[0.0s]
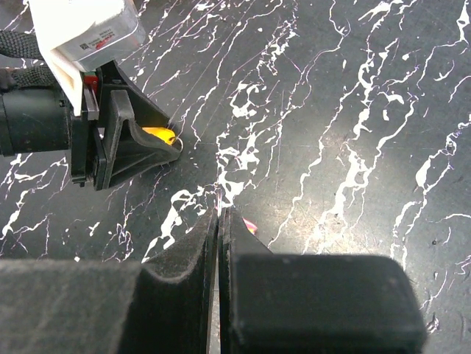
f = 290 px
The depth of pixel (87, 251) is 292 mm.
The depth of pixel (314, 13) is 319 mm.
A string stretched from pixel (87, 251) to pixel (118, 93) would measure 183 mm.
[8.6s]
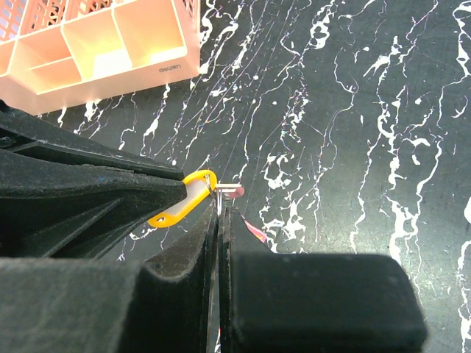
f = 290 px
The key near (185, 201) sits 156 mm from the camera.
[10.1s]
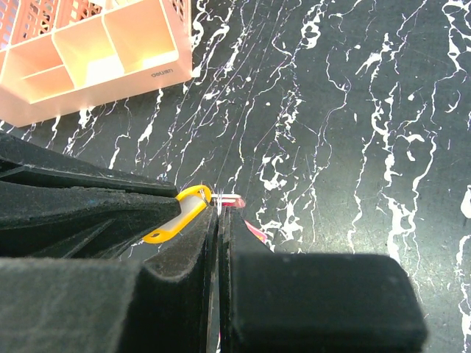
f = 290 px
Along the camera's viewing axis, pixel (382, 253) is 266 mm out.
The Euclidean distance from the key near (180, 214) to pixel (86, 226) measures 53 mm.
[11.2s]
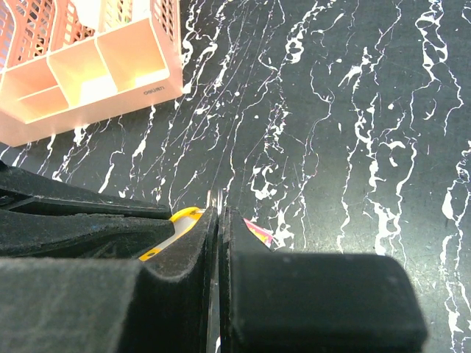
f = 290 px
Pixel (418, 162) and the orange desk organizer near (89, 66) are 450 mm apart.
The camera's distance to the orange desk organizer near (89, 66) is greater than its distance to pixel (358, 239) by 139 mm.
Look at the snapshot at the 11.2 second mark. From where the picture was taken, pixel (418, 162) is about 293 mm away.
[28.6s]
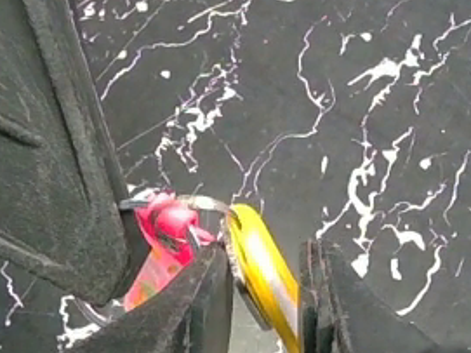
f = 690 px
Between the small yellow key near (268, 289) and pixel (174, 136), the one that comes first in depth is the small yellow key near (268, 289).
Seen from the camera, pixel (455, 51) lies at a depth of 419 mm.
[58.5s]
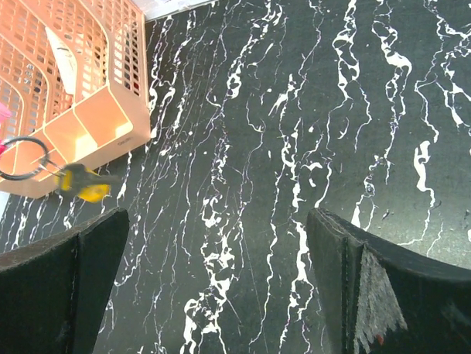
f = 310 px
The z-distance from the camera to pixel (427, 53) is 331 mm.
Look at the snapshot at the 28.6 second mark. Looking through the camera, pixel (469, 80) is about 410 mm away.
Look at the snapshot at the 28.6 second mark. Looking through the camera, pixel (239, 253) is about 144 mm away.
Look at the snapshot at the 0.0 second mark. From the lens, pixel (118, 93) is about 186 mm away.
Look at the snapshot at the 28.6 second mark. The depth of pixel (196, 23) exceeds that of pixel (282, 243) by 55 mm.
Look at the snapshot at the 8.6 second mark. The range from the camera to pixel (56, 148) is 103 mm.
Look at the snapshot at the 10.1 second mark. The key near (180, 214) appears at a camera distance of 155 mm.
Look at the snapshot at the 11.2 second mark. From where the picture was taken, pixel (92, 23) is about 438 mm away.
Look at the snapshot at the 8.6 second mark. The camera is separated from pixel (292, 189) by 313 mm.
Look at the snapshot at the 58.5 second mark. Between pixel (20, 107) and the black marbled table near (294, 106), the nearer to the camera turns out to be the black marbled table near (294, 106).
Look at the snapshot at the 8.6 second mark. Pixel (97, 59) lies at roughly 432 mm from the camera.
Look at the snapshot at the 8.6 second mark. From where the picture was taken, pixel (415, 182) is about 280 mm away.
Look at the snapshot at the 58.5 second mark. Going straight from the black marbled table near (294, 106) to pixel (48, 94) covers 449 mm.
